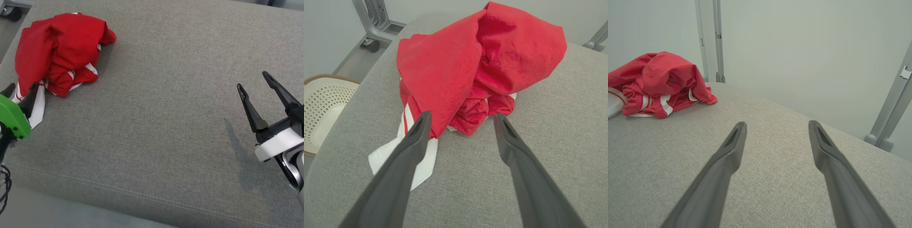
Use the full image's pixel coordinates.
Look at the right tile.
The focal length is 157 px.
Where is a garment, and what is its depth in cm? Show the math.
Position in the image: (651, 82)
Opposite edges: (636, 57), (644, 117)
Apparent span = sqrt((644 - 636)**2 + (117 - 57)**2) = 61 px
Physical span ~ 12.5 cm
Depth = focal length * physical span / apparent span = 157 * 12.5 / 61 = 32.2 cm
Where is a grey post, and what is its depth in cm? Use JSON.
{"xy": [911, 72], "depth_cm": 45.1}
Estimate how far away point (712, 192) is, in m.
0.063
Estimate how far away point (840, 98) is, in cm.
60.1
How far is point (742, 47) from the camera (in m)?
0.841
